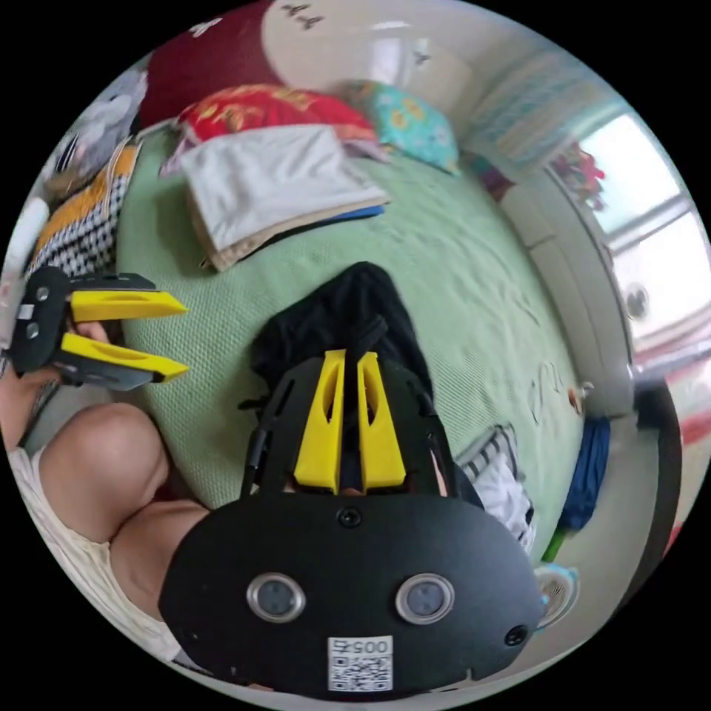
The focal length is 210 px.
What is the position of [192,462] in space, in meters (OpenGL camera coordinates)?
(-0.208, -0.129, -0.192)

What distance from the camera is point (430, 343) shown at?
0.342 meters

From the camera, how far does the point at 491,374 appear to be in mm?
398

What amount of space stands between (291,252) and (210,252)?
117mm

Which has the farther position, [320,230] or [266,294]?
[320,230]

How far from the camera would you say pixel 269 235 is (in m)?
0.235

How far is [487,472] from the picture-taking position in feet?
0.908

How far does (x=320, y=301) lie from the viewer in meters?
0.270

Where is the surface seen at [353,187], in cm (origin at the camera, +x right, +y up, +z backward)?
(-0.7, 29.9, -28.8)

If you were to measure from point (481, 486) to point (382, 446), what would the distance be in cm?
32.8

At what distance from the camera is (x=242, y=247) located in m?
0.224

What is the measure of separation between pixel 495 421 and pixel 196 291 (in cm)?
57.7

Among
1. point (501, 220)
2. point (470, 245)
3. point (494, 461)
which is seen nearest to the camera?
point (494, 461)

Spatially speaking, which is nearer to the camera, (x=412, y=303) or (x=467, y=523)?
(x=467, y=523)

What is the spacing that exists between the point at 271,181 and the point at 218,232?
0.125 metres

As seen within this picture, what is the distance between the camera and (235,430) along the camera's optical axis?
21.7 centimetres

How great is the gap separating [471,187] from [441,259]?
770 mm

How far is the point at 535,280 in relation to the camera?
760mm

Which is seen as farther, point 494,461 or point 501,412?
point 501,412

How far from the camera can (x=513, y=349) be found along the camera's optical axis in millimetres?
481

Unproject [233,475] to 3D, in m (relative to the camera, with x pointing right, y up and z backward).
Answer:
(-0.152, -0.142, -0.204)

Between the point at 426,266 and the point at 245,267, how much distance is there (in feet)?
1.091

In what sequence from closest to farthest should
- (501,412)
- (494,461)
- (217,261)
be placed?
1. (217,261)
2. (494,461)
3. (501,412)
